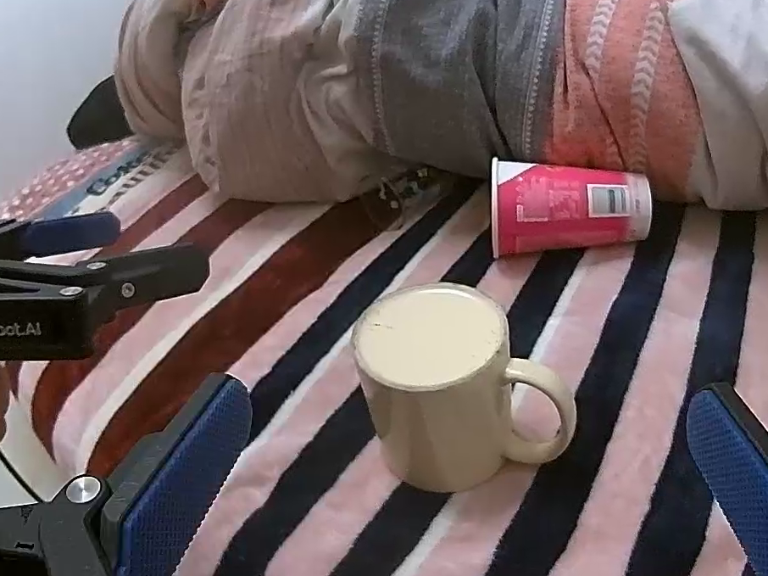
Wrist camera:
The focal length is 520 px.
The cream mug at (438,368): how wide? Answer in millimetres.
83 millimetres
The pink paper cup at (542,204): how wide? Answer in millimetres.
63 millimetres
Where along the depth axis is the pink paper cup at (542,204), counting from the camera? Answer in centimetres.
39.5 centimetres
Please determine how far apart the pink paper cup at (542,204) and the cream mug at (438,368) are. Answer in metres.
0.190 metres
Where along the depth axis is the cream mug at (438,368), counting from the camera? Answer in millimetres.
241 millimetres
